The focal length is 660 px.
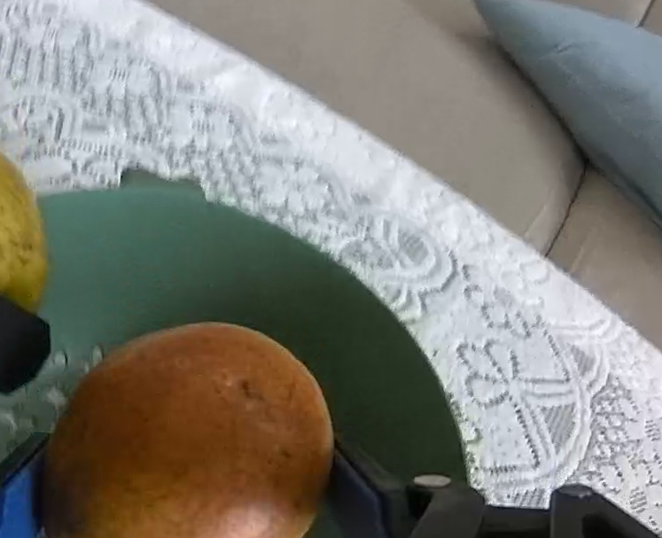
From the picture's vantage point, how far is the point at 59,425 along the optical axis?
0.370 ft

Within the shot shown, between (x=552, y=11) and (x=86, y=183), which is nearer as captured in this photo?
(x=86, y=183)

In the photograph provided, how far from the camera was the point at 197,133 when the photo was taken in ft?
1.39

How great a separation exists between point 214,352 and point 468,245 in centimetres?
35.2

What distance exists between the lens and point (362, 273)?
38.7 centimetres

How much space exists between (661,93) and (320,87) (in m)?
0.34

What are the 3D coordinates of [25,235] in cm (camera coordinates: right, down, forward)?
(-6.4, -0.7, 12.9)

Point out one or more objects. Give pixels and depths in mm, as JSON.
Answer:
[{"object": "green bowl", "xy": [203, 261], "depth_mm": 253}, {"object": "reddish-orange mango", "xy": [189, 464], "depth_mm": 104}]

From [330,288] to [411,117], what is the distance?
0.35m

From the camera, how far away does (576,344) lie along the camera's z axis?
0.42m

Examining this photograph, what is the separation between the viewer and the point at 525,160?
60.1 cm

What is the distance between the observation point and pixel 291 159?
44.0 centimetres

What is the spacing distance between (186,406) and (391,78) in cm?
53.1

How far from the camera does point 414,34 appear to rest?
2.208ft

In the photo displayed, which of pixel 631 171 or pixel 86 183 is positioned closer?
pixel 86 183

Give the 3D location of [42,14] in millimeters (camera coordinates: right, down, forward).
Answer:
(-223, -209, 472)

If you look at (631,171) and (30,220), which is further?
(631,171)

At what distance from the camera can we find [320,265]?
25.1 centimetres
